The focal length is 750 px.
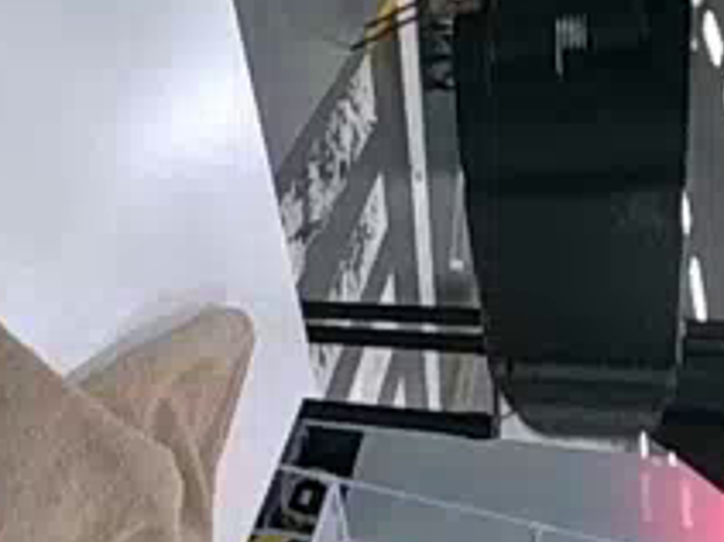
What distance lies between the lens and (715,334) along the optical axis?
1.829 m

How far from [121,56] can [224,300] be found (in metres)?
0.194

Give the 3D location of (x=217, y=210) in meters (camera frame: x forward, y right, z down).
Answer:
(0.510, -0.100, -0.041)

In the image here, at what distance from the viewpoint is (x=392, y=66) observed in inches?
185.22

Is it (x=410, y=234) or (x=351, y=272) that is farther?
(x=410, y=234)

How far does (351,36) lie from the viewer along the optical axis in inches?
152.04

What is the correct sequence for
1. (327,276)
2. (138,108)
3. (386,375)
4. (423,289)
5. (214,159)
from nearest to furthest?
(138,108) < (214,159) < (327,276) < (386,375) < (423,289)

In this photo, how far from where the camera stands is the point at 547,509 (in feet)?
7.875

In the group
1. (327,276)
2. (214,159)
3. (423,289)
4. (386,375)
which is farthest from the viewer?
(423,289)

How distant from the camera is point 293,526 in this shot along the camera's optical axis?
2.407 m

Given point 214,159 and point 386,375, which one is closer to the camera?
point 214,159

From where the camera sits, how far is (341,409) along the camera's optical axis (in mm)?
2112

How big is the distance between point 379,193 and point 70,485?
14.161 feet

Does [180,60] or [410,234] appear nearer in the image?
[180,60]

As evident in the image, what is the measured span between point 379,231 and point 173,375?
13.837 feet

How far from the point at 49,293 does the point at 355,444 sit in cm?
243.2

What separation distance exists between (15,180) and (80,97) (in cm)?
6.5

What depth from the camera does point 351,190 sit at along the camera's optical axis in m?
3.966

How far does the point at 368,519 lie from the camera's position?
235.5 centimetres

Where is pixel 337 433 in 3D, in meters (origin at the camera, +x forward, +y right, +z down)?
(2.725, -0.094, 0.600)

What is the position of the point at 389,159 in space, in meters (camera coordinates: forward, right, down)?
(4.781, 0.152, -0.691)

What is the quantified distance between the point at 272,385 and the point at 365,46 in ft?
12.217

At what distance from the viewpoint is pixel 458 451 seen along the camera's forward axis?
2.618 m
